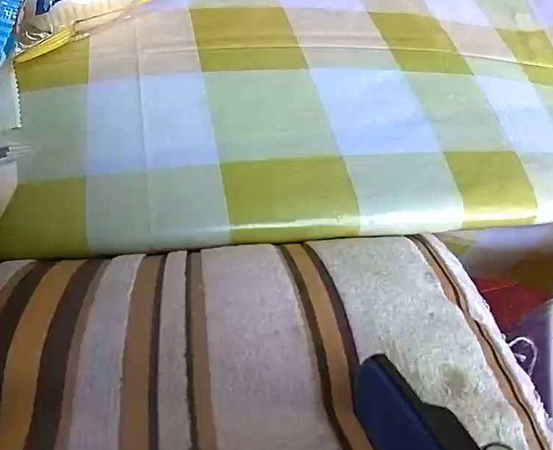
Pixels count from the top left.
Q: Estimate how far from the lens pixel 531,405 is. Report lengths in metres. No need to be exact. Just the number.
A: 0.13
Q: Please tell me whether pixel 273,3 or pixel 305,435 is farther from the camera.
A: pixel 273,3
Q: From the camera, how far is pixel 100,13 (metres)? No need to be exact. Just the number.
A: 0.20
Q: Which is nearer in depth, pixel 140,407 or pixel 188,73?
A: pixel 140,407
